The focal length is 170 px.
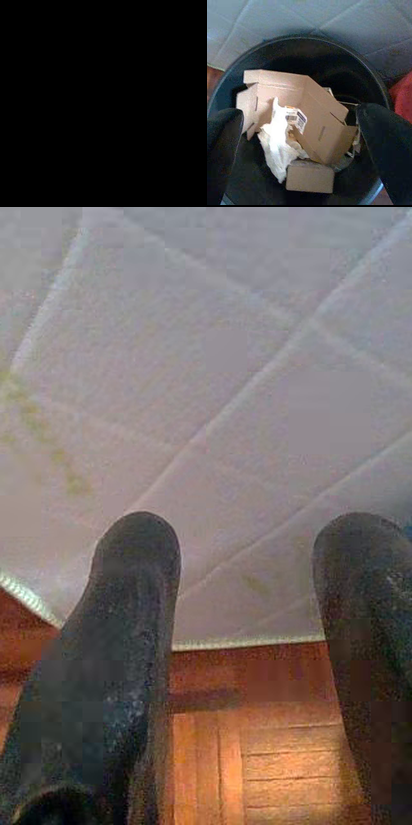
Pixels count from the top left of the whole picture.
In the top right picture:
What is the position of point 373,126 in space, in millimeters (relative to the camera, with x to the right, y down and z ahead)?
(31, 12, 85)

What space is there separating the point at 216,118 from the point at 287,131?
30.6 cm

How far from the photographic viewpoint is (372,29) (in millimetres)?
269

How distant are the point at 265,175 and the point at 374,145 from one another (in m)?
0.294

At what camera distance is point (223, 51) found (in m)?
0.484

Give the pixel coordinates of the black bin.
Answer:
[304,47]

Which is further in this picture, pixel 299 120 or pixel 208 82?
pixel 208 82

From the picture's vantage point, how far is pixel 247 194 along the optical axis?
0.897ft

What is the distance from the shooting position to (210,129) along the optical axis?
67 millimetres

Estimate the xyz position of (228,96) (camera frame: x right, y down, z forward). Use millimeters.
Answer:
(-146, -10, 300)

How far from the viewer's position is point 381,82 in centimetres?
25.1

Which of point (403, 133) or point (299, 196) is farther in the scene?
point (299, 196)

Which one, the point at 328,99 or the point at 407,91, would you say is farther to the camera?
the point at 328,99

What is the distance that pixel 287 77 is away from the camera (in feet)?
1.150

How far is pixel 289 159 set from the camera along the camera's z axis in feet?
1.099

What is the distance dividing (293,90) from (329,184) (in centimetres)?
19.4

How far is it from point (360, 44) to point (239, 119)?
0.280 m

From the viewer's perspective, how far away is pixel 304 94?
1.184 ft
